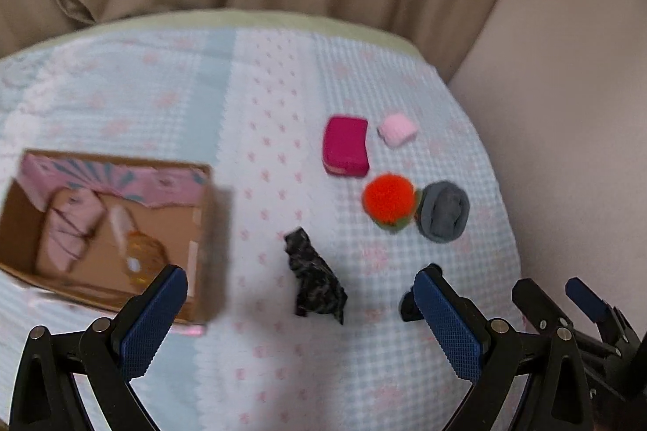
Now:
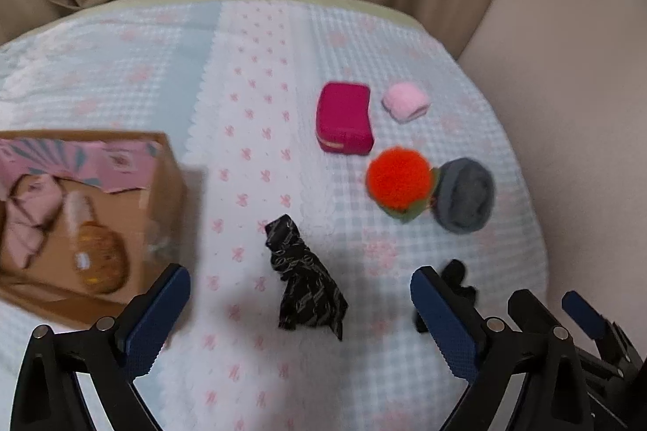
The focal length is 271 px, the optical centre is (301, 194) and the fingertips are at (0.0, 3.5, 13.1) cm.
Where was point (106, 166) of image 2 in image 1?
[152, 187]
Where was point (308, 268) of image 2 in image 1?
[317, 268]
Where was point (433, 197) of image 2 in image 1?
[416, 213]
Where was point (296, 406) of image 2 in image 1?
[308, 379]
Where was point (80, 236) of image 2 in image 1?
[130, 244]
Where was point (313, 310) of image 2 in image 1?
[321, 300]
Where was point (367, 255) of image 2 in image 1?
[363, 259]
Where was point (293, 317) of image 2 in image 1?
[306, 306]
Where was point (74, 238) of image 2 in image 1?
[122, 245]
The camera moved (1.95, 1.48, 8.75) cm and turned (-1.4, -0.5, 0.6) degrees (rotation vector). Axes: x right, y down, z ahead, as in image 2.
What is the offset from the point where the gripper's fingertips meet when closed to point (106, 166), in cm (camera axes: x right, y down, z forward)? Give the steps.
Match in image 1: (152, 187)
Lens distortion: too large to triangulate
Depth ≈ 23.6 cm
Right of the camera ≈ -21.1 cm
Down from the camera ≈ -3.1 cm
Offset = (right, down, depth) − fingertips = (-21.1, -3.1, 23.6) − (0.0, 3.5, 13.1) = (-21.1, -6.6, 10.5) cm
Is that point where the fingertips would close? no
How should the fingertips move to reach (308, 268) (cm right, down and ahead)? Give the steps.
Match in image 1: (317, 268)
Lens distortion: too large to triangulate
Depth ≈ 27.8 cm
Right of the camera ≈ 0.7 cm
Down from the camera ≈ 7.8 cm
Offset = (right, down, depth) − fingertips = (0.7, 7.8, 27.8) − (0.0, 3.5, 13.1) = (0.7, 4.3, 14.7) cm
Is that point where the fingertips would close? no
